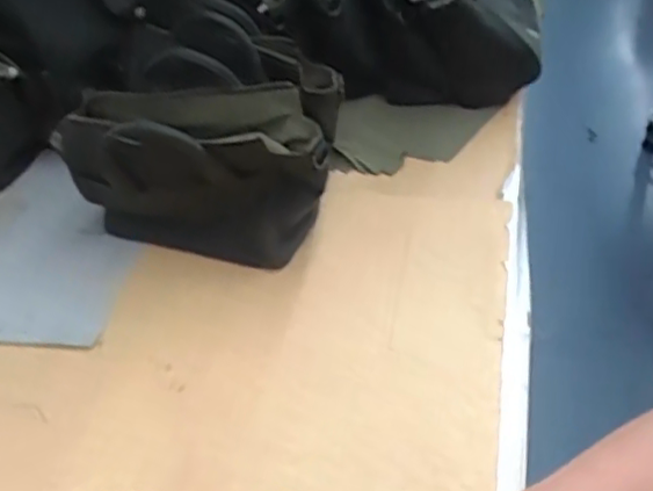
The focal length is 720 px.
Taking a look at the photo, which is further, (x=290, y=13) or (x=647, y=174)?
(x=647, y=174)

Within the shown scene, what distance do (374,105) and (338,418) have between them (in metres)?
0.541

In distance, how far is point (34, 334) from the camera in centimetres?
74.8

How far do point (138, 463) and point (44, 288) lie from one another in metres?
0.255

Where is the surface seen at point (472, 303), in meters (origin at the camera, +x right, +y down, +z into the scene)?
(0.153, 0.061, 0.749)

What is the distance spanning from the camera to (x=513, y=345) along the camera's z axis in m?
0.710

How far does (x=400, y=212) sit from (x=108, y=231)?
13.64 inches

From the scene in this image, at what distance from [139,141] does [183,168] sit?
0.166 feet

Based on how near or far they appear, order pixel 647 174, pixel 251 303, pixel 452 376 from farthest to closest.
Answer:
1. pixel 647 174
2. pixel 251 303
3. pixel 452 376

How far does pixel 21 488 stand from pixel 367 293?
36.4cm

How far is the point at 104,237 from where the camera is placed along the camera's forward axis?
0.844 metres

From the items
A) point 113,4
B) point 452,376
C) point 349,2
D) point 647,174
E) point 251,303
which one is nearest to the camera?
point 452,376

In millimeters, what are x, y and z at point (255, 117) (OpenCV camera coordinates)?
(-72, -130, 732)

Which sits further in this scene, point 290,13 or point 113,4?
point 290,13

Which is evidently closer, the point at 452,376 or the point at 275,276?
the point at 452,376

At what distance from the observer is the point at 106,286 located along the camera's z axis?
0.786 m

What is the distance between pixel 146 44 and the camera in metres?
0.855

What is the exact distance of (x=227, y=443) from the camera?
0.649 m

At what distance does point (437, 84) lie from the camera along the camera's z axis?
3.360ft

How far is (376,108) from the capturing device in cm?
105.0

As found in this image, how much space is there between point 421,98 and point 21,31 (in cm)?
54.5

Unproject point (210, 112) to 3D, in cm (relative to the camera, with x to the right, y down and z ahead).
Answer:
(-11.7, -13.4, 72.6)

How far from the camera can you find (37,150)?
93.9 centimetres
